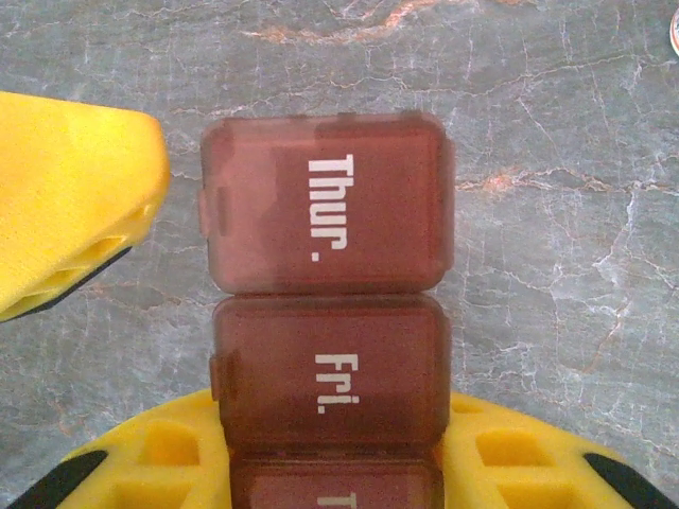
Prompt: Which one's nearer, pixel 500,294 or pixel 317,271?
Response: pixel 317,271

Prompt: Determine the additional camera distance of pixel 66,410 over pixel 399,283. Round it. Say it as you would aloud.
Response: twenty-two centimetres

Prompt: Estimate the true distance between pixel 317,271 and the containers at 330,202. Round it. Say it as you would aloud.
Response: one centimetre

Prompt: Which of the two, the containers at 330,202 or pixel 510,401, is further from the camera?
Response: pixel 510,401

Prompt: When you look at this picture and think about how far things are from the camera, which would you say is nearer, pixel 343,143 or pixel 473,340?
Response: pixel 343,143

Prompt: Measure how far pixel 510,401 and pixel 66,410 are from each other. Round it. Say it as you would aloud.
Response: twenty-nine centimetres

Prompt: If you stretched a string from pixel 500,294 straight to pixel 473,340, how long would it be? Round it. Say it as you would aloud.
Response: three centimetres

